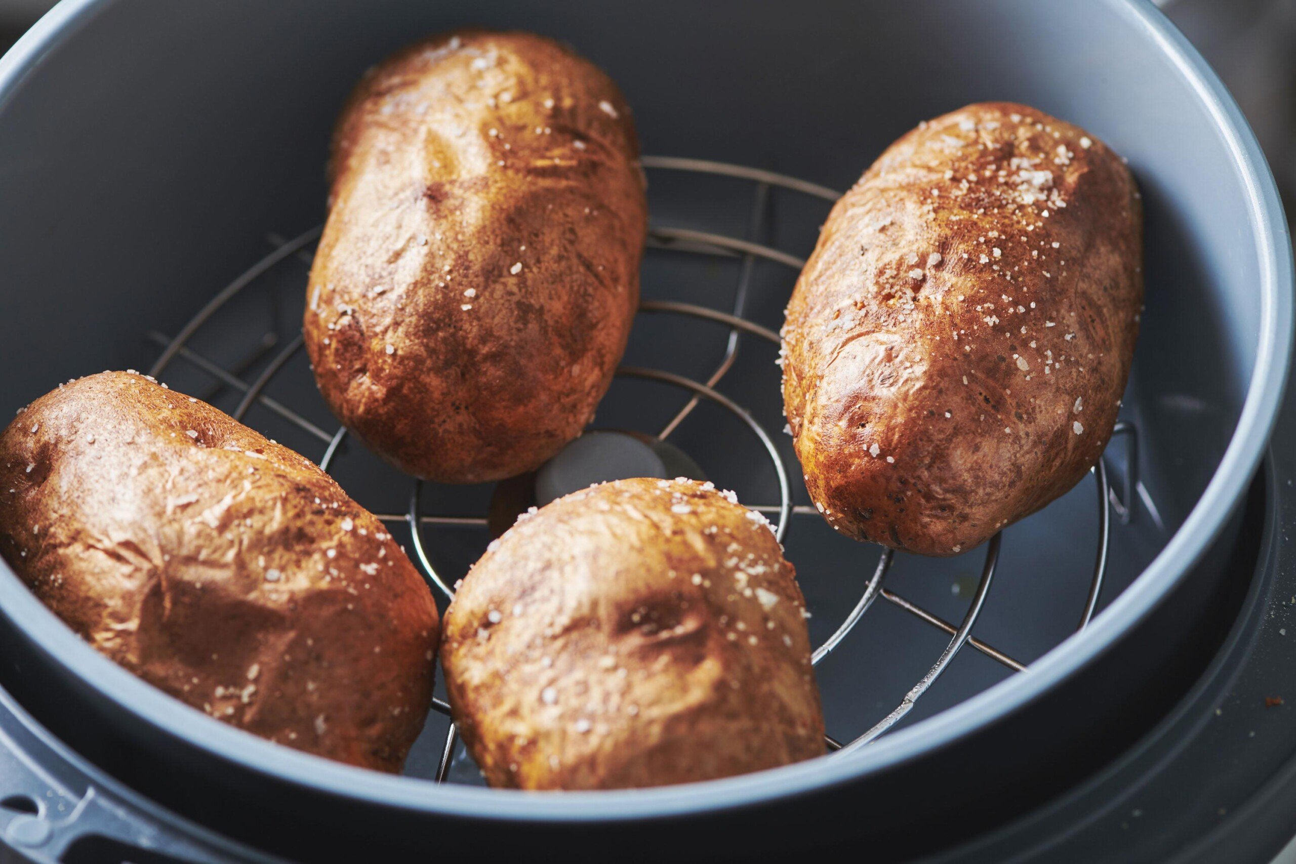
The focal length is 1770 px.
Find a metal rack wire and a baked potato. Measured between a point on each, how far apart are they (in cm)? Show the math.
Metal rack wire: pixel (693, 398), depth ≈ 38.6 cm
Baked potato: pixel (964, 328), depth ≈ 31.9 cm
Offset in the image plane ≈ 4.9 cm
Depth offset = 38.6 − 31.9 = 6.7 cm
Total distance = √(offset in the image plane² + depth offset²) = √(4.9² + 6.7²) = 8.3 cm
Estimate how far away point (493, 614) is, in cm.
29.3
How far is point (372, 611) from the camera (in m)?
0.30
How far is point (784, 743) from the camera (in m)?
0.28
